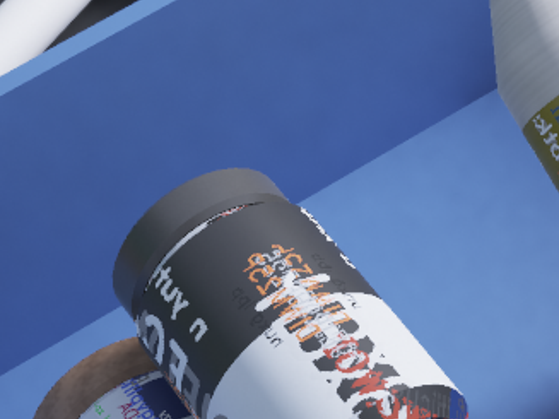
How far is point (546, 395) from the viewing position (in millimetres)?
721

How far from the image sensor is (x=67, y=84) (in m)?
0.699

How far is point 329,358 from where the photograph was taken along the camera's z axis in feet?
1.872

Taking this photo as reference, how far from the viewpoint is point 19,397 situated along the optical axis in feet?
2.485

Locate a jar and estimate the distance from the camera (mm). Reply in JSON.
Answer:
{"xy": [289, 359], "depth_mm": 573}

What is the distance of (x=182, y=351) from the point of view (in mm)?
595

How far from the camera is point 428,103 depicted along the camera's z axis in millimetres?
800
